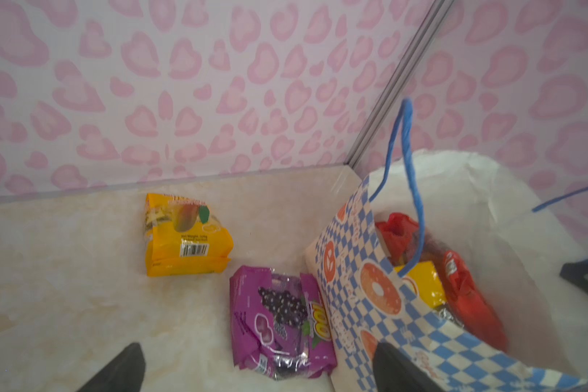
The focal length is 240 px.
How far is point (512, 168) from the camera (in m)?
0.514
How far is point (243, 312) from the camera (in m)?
0.344
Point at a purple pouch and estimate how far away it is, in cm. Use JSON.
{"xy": [280, 327], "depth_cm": 34.5}
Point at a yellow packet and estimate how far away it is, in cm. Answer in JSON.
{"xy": [185, 235], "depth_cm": 38.7}
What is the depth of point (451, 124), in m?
0.593
